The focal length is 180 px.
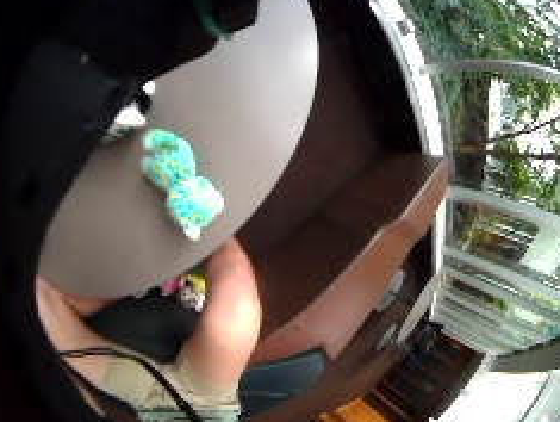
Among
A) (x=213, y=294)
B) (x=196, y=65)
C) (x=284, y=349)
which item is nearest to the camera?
(x=196, y=65)

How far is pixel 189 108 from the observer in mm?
281

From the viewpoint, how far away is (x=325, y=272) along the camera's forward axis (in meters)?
0.695

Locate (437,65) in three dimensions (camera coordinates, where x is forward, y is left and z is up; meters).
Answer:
(0.651, -0.978, 0.977)

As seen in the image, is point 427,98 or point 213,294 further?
point 427,98

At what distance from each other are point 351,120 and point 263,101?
92.1cm

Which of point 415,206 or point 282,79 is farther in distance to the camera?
point 415,206

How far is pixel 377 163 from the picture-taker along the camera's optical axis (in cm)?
111.5

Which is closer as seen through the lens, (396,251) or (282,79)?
(282,79)

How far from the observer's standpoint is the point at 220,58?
0.883 ft

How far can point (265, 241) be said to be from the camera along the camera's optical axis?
97.5 centimetres

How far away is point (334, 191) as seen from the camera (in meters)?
1.098

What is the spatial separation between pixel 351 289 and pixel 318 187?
1.955 ft

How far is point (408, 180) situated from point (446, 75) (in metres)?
0.857

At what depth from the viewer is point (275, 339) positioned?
59.8 centimetres

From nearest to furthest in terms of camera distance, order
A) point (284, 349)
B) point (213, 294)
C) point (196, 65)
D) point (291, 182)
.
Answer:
point (196, 65) → point (213, 294) → point (284, 349) → point (291, 182)

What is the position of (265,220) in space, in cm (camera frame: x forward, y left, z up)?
(94.4, 7.6, -5.0)

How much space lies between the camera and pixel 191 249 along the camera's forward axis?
35.6cm

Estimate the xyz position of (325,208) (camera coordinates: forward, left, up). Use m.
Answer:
(1.042, -0.266, 0.014)

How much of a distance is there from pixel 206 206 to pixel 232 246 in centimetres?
18.9

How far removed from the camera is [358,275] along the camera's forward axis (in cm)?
70.3

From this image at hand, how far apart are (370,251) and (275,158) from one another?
1.889 feet

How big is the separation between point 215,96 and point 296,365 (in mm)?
1022
